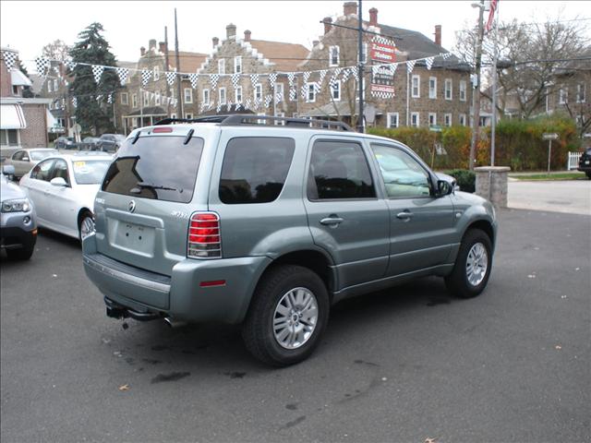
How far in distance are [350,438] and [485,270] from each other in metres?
3.61

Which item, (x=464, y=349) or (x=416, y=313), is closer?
(x=464, y=349)

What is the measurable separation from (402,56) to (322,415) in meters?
41.9

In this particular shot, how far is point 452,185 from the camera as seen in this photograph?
5.65 meters

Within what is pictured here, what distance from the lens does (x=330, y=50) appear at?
4109cm

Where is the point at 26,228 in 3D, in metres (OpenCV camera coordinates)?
(-3.78, 0.10, 7.78)

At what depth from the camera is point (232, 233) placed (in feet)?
12.6

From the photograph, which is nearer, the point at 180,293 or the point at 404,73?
the point at 180,293

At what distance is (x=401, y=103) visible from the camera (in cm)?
4391

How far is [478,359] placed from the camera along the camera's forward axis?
4387mm

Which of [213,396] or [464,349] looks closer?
[213,396]

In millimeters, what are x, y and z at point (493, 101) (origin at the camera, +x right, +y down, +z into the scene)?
(8391, -5105, 23484)

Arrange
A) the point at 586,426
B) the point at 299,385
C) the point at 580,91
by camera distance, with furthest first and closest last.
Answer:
the point at 580,91 → the point at 299,385 → the point at 586,426

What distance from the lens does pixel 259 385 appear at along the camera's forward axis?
3986 millimetres

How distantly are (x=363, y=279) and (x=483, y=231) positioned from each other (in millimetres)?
2065

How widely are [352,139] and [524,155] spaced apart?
29415 millimetres

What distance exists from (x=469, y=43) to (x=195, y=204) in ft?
119

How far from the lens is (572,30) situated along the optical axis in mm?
29844

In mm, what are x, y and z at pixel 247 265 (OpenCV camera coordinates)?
(-342, 310, 3914)

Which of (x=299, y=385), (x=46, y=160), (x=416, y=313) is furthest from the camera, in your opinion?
(x=46, y=160)

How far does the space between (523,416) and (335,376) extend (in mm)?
1307

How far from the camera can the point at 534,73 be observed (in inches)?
1527

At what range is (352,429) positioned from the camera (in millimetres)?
3361
